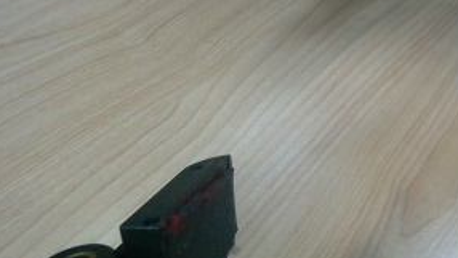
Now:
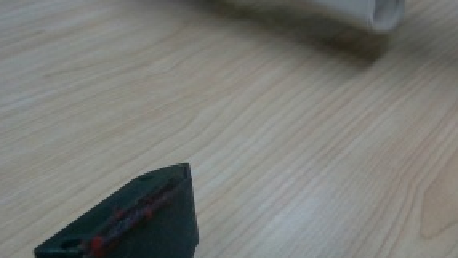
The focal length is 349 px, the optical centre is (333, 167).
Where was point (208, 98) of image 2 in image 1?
[191, 80]
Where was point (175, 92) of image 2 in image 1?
[154, 71]
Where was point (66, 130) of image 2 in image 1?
[41, 119]
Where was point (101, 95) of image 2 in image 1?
[72, 74]
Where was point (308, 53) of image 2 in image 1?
[292, 24]
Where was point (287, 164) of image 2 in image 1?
[278, 159]
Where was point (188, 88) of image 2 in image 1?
[167, 67]
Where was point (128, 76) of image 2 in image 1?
[99, 48]
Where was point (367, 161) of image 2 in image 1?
[354, 156]
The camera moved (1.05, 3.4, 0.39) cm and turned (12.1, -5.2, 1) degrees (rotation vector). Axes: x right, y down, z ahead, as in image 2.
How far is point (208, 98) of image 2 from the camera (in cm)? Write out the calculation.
In image 1: (191, 80)
Lens distortion: small
With the camera's turn undone = (191, 80) rotated by (-12.1, 5.2, -1) degrees = (229, 159)
Shift in y = 159 - 98 = 61 px
Pixels from centre = 159 - 167 = -8 px
Depth = (focal length · move down - pixels from centre · move ahead) / shift = (349 · 3.4 - (-8) · 0.39) / 61 = (1186.6 - (-3.12)) / 61 = 1189.72 / 61 = 19.5 cm
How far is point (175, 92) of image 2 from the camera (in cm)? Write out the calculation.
In image 1: (154, 71)
Lens distortion: small
With the camera's turn undone = (154, 71) rotated by (-12.1, 5.2, -1) degrees = (197, 152)
Shift in y = 152 - 92 = 60 px
Pixels from centre = 152 - 167 = -15 px
Depth = (focal length · move down - pixels from centre · move ahead) / shift = (349 · 3.4 - (-15) · 0.39) / 60 = (1186.6 - (-5.85)) / 60 = 1192.45 / 60 = 19.9 cm
